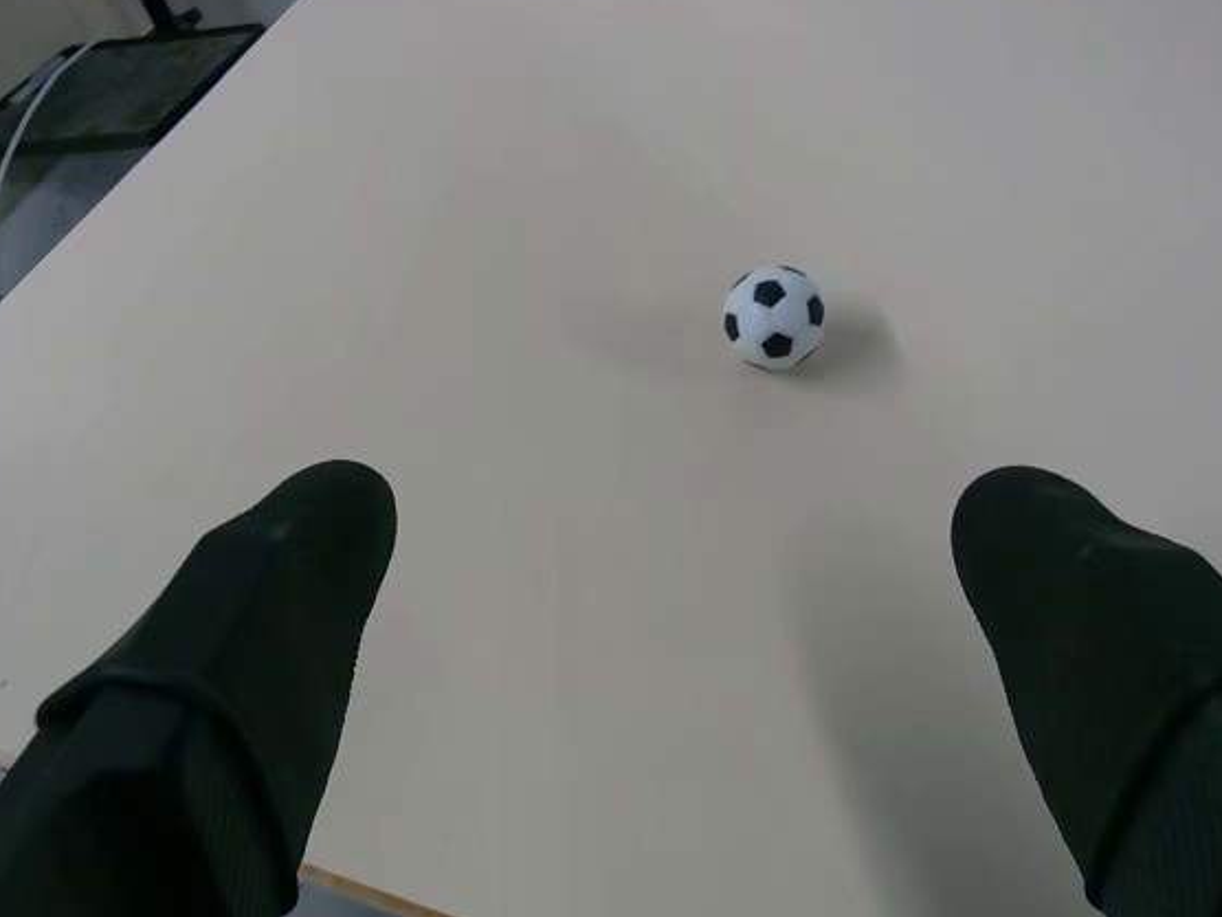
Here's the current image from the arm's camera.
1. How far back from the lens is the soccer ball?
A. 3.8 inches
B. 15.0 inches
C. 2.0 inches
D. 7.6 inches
D. 7.6 inches
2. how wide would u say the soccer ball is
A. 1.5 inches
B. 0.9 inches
B. 0.9 inches
